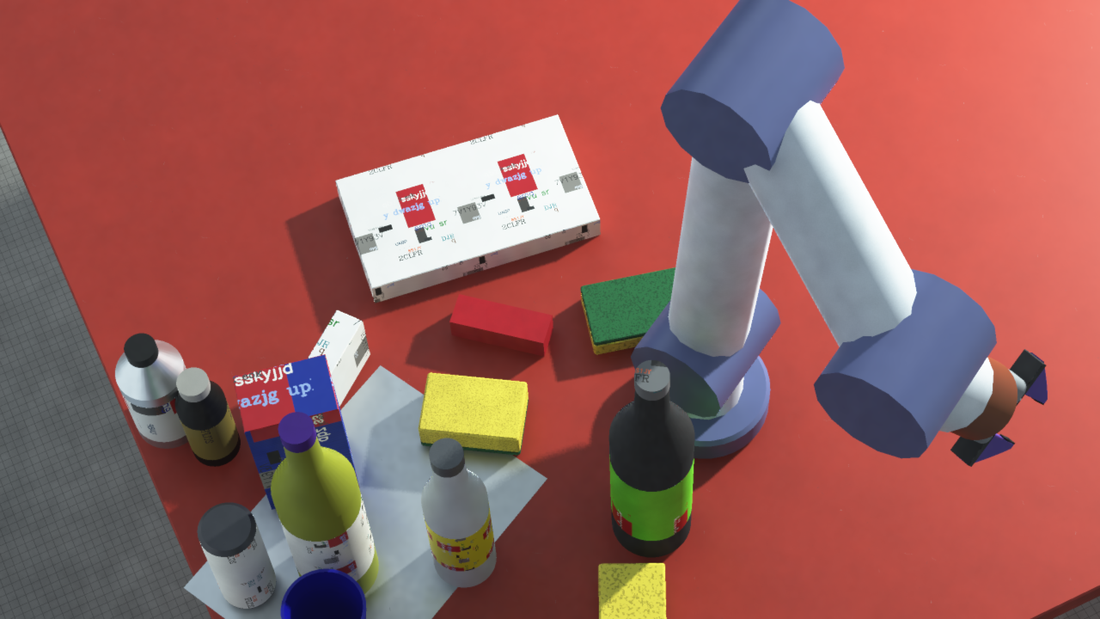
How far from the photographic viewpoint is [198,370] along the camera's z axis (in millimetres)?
2094

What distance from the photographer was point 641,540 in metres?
2.098

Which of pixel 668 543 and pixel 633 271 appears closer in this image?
pixel 668 543

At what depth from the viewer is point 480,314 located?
2.234 meters

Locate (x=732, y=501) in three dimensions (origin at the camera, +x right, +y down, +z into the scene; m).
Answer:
(0.175, 0.184, 2.155)

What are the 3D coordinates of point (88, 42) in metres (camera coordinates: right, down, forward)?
(-0.503, -0.291, 2.450)

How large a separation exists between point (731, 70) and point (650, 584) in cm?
60.6

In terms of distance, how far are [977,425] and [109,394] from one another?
172.2 cm

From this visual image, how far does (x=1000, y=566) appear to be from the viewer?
2113mm

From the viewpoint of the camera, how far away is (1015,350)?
87.54 inches

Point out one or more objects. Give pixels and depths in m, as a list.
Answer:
- can (236, 554): 2.007 m
- bottle (206, 418): 2.110 m

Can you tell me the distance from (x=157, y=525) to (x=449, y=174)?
0.988m

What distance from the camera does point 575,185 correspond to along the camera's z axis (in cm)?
230.0

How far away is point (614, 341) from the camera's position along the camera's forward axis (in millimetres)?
2220

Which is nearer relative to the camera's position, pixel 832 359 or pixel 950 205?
pixel 832 359

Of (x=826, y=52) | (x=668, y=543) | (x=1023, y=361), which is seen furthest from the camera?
(x=668, y=543)

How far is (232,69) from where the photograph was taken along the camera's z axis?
2425 millimetres

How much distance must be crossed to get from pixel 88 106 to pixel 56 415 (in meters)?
0.873
